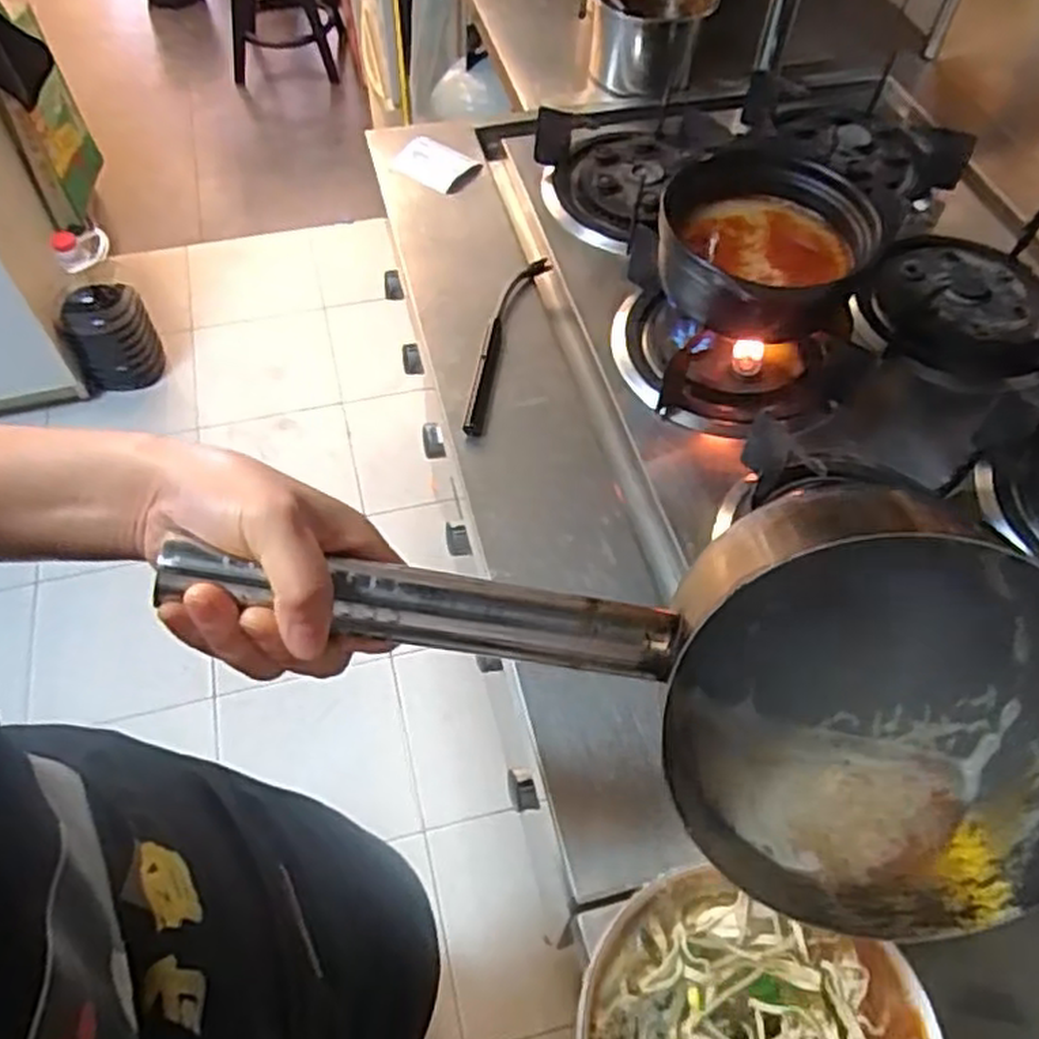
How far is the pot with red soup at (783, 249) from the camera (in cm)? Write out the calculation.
Endpoints: (657, 241), (881, 241)
Physical size ≈ 19.0 cm
Apparent size = 881 − 657 = 224 px
Focal length ≈ 830 px
Depth = focal length × physical size / apparent size = 830 × 19.0 / 224 = 70.4 cm
